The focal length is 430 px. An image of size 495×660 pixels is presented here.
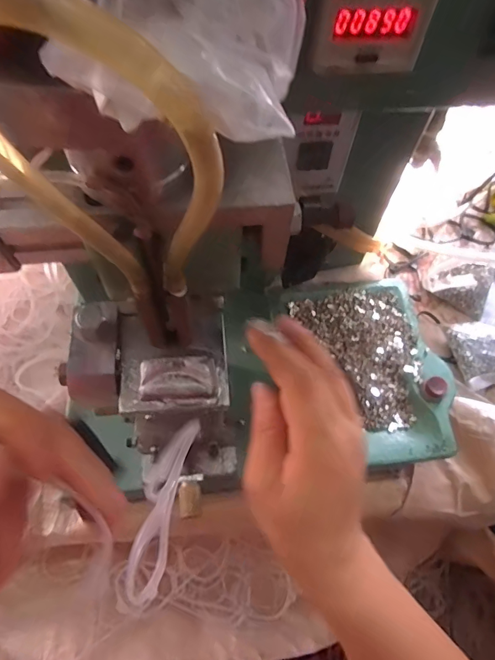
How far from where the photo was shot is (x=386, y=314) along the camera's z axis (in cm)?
47.9

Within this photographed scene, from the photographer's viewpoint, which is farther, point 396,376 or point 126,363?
point 396,376

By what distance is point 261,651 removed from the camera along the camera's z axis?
47.4 cm

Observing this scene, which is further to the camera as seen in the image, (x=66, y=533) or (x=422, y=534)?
(x=422, y=534)

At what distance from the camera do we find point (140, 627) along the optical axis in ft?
1.602

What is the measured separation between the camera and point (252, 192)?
0.608 feet

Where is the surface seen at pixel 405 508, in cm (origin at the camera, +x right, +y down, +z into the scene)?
(17.4, 19.7, 47.9)

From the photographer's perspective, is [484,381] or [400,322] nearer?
[400,322]

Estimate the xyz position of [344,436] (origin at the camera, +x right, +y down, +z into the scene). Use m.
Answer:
(0.058, 0.063, 0.258)

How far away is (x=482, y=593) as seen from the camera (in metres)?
1.071

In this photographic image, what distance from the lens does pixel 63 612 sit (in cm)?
48.5

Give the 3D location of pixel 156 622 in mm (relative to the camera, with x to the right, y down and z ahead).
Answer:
(-104, 332, 493)

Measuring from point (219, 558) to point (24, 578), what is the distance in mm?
228

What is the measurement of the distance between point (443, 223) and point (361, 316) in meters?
0.306

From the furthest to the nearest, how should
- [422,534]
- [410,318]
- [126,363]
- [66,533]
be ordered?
[422,534] > [410,318] > [66,533] > [126,363]

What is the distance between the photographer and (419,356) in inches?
18.12

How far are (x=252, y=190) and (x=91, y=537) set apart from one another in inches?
15.97

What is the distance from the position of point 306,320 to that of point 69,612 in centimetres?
41.9

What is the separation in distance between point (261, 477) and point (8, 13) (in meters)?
0.240

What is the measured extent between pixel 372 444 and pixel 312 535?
0.181m

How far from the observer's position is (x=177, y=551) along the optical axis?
518 millimetres

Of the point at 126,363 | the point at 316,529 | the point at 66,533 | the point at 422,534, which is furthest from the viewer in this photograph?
the point at 422,534

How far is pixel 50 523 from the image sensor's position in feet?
1.409
